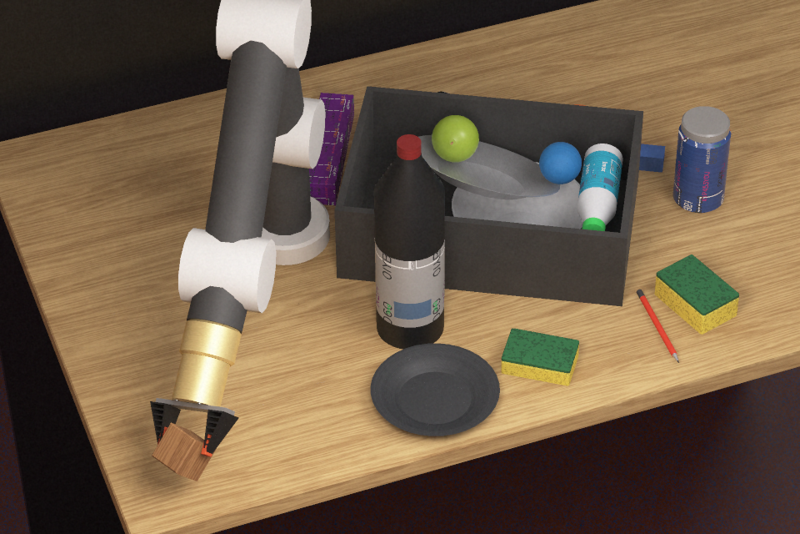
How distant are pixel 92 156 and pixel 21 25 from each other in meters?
0.207

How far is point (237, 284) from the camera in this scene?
2932 mm

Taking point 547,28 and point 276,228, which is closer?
point 276,228

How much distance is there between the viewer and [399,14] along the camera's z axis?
3663 mm

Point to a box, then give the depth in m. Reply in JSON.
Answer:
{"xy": [332, 148], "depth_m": 3.409}

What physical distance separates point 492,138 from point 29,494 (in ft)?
3.686

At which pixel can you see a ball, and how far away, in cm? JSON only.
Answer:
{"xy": [560, 163], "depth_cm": 325.9}

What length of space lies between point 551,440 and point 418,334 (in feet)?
4.050

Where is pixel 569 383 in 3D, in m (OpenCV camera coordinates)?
(0.215, 0.147, 3.118)

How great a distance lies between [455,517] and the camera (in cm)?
421.3

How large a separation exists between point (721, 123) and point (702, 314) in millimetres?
284

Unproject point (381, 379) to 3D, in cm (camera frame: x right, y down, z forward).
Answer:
(-2.4, 14.2, 310.9)

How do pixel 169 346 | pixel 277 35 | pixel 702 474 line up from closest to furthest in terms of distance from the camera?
pixel 277 35 < pixel 169 346 < pixel 702 474

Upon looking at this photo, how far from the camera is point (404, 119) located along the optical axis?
133.69 inches

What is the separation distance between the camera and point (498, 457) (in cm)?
431.4

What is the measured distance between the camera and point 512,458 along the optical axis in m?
4.313

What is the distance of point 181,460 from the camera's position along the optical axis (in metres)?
2.903

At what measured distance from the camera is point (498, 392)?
3085mm

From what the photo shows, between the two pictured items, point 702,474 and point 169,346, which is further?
point 702,474
